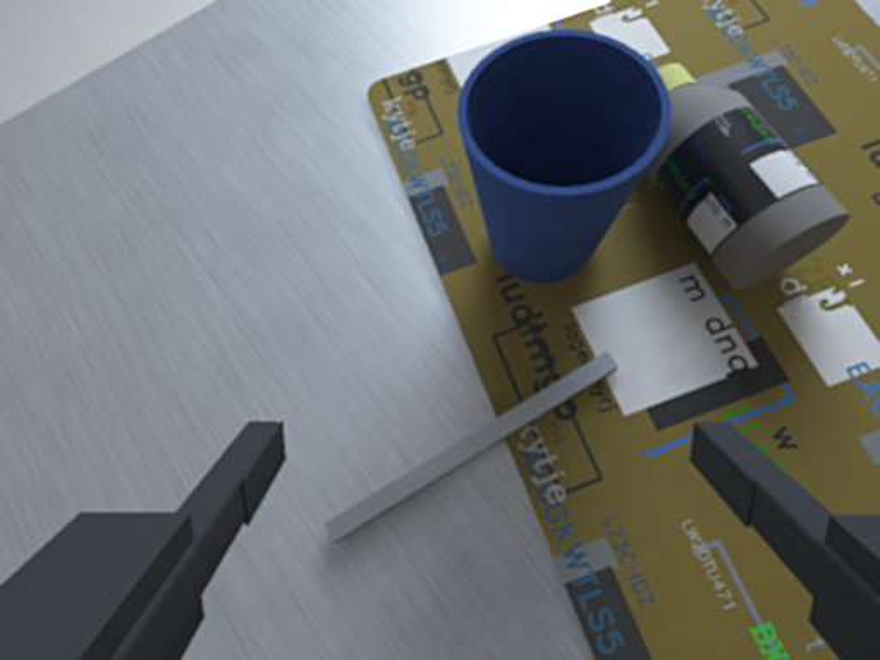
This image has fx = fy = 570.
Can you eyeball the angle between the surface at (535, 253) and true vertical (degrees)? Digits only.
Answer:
7
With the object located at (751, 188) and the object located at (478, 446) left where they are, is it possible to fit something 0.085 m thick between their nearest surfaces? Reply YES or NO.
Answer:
NO
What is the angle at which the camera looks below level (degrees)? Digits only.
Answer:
68
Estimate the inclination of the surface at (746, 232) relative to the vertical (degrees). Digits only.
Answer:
38
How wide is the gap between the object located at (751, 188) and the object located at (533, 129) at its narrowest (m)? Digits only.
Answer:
0.024
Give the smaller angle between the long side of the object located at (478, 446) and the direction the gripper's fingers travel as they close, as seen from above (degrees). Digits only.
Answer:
31
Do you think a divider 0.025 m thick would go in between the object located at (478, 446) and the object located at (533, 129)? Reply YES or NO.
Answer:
YES
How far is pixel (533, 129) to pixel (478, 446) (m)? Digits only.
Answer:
0.138
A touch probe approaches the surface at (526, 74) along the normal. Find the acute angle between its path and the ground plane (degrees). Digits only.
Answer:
7
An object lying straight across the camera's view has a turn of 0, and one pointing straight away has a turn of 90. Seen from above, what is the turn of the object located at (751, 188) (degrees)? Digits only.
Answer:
65
